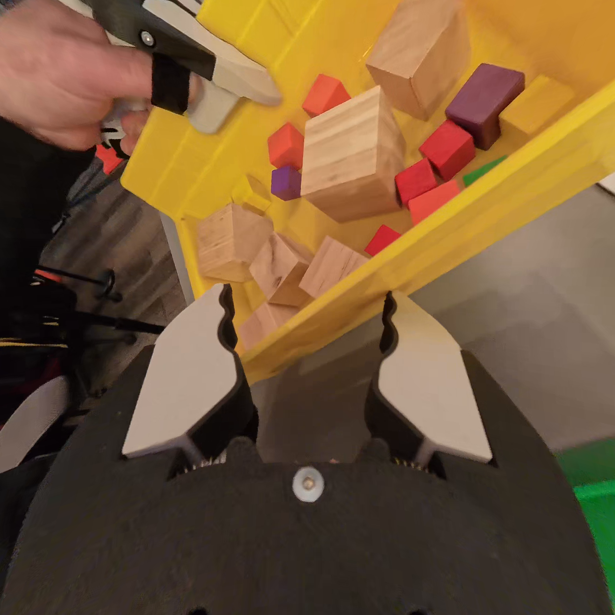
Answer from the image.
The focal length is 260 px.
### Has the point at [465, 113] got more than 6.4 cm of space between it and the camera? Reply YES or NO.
YES.

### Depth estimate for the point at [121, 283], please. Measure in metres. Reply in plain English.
Along the camera's viewing axis, the point at [121, 283] is 1.868 m out.

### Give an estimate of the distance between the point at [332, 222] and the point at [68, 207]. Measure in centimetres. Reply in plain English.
As the crow flies, the point at [332, 222] to the point at [68, 207] is 360.7 cm.

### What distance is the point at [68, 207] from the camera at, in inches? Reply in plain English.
The point at [68, 207] is at a depth of 104.2 in.

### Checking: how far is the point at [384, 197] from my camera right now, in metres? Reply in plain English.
The point at [384, 197] is at a depth of 0.156 m.

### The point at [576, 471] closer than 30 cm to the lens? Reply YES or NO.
YES.

